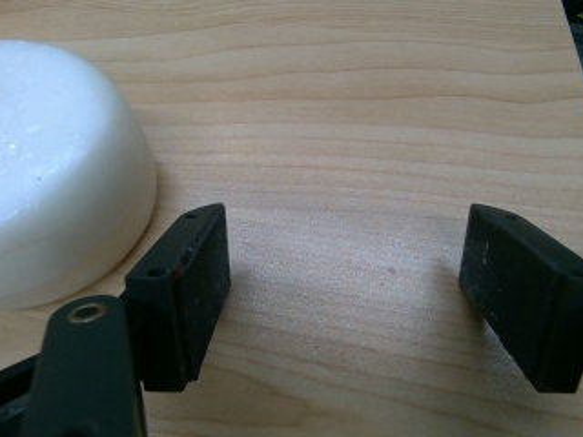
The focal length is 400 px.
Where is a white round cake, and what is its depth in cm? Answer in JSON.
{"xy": [40, 168], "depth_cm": 8.1}
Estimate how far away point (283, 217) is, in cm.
11.7
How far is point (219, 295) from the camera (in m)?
0.092
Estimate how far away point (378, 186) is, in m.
0.122
